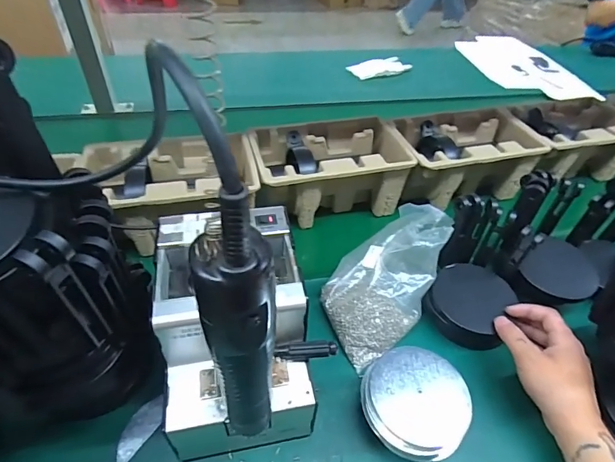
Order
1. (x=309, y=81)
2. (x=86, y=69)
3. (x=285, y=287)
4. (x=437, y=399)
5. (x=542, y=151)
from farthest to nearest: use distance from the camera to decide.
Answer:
(x=309, y=81) → (x=86, y=69) → (x=542, y=151) → (x=437, y=399) → (x=285, y=287)

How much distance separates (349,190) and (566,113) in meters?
0.46

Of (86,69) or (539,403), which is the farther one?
(86,69)

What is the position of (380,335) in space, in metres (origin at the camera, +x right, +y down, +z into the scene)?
(0.084, 0.120, 0.449)

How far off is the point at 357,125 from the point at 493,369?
414 millimetres

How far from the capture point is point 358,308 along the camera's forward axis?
0.46 metres

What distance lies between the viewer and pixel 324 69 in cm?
101.7

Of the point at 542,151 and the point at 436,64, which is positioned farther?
the point at 436,64

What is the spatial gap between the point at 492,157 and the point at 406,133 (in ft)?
0.46

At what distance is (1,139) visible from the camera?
0.25m

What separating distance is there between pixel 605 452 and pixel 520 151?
413 millimetres

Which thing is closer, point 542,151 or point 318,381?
point 318,381

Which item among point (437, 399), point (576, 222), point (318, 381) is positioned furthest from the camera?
point (576, 222)

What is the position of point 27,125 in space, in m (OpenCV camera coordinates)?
(-0.177, -0.067, 0.247)

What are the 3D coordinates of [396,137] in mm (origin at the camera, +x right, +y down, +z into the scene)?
(138, -146, 610)

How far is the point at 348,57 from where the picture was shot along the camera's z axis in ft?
3.40

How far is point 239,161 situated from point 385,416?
0.41 metres

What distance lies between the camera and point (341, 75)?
40.11 inches

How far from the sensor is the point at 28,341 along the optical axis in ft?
0.82

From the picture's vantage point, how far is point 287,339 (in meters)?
0.36

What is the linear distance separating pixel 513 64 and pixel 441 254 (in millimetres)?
902

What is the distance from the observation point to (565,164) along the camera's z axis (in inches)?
26.57

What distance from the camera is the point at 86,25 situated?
70.3 cm
